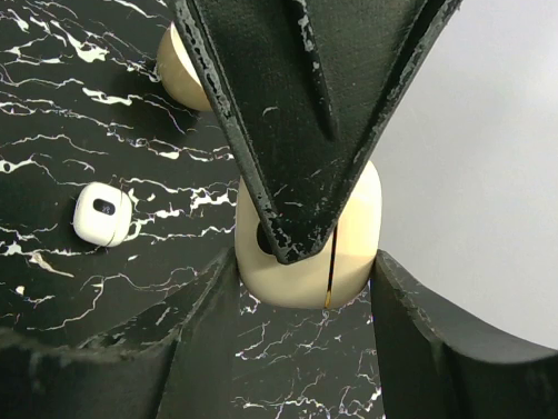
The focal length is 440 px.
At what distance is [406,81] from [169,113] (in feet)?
1.47

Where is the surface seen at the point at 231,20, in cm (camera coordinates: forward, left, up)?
(8.7, 0.9, 3.8)

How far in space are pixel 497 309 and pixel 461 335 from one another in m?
0.59

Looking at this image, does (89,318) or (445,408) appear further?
(89,318)

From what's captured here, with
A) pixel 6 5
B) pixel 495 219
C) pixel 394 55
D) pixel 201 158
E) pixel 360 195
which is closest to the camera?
pixel 394 55

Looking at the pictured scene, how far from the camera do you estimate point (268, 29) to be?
8.9 cm

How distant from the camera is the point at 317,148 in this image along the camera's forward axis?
0.10 m

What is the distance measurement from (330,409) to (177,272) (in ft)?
0.84

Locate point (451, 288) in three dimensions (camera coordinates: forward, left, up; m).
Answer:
(0.619, -0.252, -0.115)

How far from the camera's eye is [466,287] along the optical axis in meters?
0.61

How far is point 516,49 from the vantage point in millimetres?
566

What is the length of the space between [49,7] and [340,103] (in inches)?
17.76

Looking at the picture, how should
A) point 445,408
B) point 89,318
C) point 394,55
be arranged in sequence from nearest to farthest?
point 445,408, point 394,55, point 89,318

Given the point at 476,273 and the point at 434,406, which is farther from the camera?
the point at 476,273

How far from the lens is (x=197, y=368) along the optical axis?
3.40 inches

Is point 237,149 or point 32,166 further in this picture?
point 32,166

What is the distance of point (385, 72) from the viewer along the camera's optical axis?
0.10 meters

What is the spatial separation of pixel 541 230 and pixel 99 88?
0.56 metres

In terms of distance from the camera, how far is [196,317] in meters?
0.09

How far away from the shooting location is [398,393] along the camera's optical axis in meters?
0.10

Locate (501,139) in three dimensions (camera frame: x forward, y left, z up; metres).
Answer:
(0.580, -0.309, 0.097)

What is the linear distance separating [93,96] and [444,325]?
437 millimetres

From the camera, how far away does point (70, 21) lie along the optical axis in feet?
1.48
